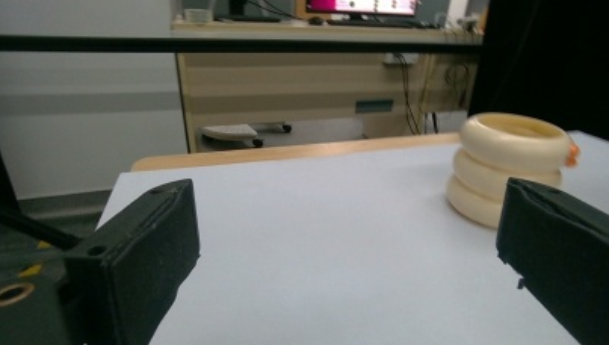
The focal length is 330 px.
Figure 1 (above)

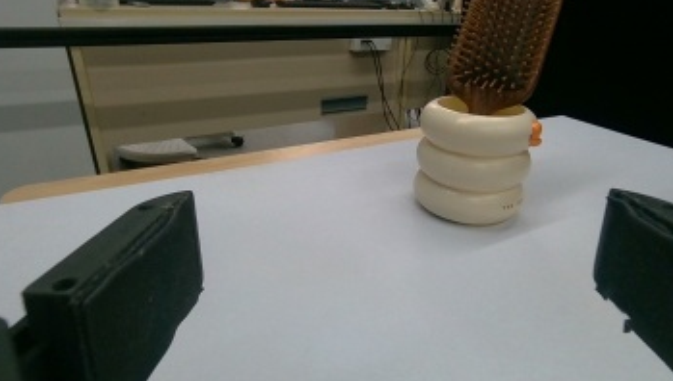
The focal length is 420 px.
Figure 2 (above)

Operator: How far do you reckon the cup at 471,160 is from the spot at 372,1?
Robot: I get 169.0 cm.
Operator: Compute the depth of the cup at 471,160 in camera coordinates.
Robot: Close to 34.6 cm.
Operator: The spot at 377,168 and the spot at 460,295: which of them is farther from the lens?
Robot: The spot at 377,168 is more distant.
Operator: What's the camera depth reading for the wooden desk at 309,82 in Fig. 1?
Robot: Around 152.0 cm.
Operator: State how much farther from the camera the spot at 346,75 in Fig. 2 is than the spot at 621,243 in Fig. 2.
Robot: The gap is 158.2 cm.
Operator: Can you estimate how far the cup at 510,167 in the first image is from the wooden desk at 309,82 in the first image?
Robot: approx 129.6 cm
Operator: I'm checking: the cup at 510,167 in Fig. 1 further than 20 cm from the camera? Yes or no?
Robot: Yes.
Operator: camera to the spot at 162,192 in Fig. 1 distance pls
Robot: 8.6 cm, roughly.
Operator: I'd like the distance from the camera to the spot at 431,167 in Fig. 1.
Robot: I'd say 46.6 cm.
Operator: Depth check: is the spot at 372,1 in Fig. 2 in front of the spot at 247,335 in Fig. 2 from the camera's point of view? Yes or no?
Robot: No.
